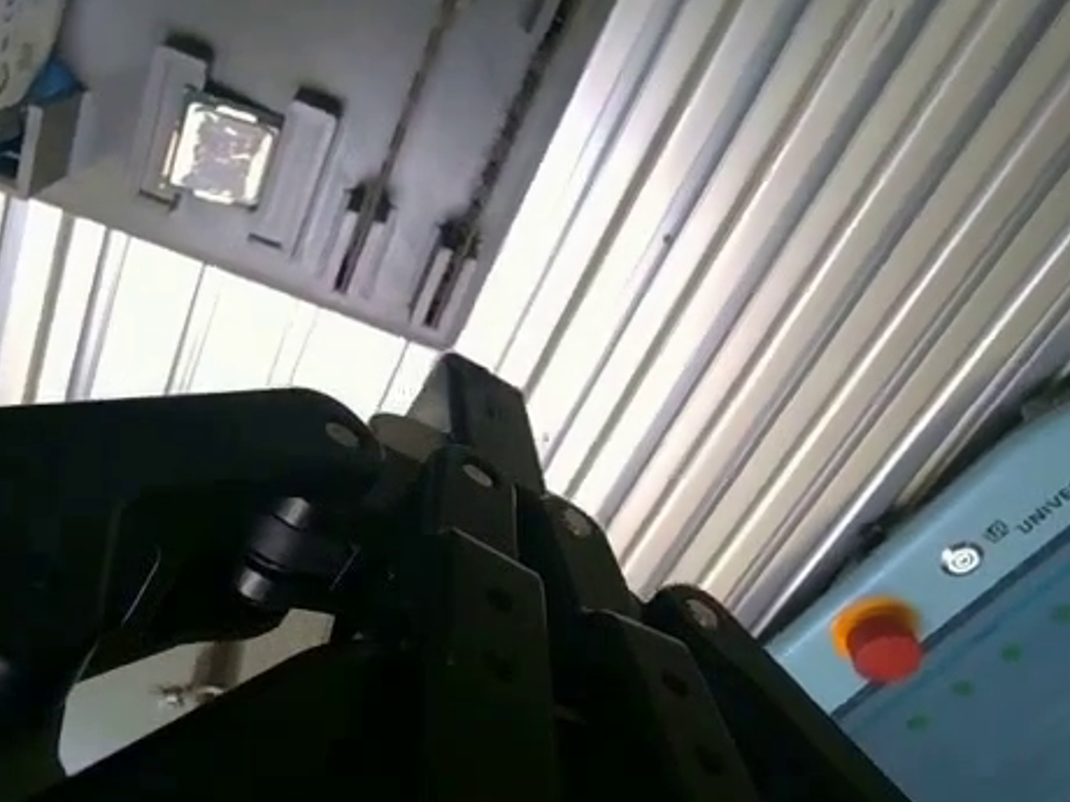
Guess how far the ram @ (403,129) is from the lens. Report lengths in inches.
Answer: approximately 12.9 in
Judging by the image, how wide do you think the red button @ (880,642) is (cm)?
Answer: approximately 3.4 cm
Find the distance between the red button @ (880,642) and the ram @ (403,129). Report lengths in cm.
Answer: approximately 28.6 cm
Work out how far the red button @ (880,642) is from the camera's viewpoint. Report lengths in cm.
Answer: approximately 38.5 cm
